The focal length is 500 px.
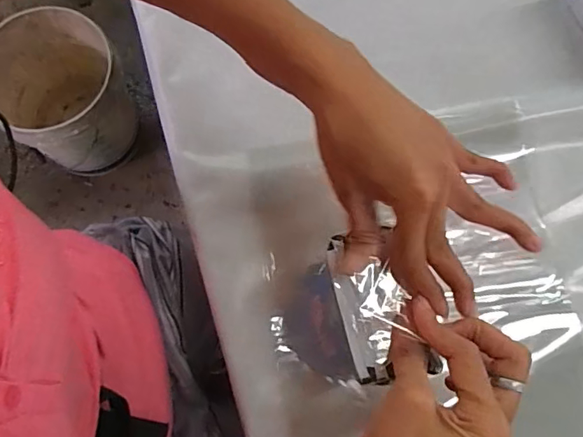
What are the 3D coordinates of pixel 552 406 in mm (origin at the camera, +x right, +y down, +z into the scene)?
(220, 159, 431)

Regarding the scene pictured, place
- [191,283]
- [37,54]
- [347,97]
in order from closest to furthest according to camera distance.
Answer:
[347,97] → [191,283] → [37,54]

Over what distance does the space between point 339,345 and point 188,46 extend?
324 millimetres

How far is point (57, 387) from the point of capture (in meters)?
0.297

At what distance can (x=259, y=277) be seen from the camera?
452 millimetres

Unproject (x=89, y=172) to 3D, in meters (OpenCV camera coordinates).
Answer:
(-0.541, -0.123, 1.316)

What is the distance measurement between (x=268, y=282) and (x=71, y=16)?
3.149 ft

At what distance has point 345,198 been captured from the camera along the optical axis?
0.291 meters

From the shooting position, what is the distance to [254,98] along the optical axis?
47.4 cm

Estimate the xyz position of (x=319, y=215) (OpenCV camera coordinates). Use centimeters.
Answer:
(2.5, -0.2, 45.0)

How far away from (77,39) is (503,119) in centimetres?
104.8

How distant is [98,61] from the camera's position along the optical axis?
127.9cm

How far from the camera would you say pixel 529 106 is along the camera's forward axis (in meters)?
0.485

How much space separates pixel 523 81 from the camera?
0.495 meters

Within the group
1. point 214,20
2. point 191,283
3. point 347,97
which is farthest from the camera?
point 191,283

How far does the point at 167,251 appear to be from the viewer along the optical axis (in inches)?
22.08

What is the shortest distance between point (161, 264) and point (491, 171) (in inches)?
14.39

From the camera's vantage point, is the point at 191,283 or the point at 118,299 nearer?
the point at 118,299

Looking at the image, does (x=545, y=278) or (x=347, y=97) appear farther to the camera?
(x=545, y=278)

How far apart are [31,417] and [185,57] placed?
353mm

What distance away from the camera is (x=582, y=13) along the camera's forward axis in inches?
19.86

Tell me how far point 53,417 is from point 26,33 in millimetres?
1107

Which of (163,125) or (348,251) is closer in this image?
(348,251)
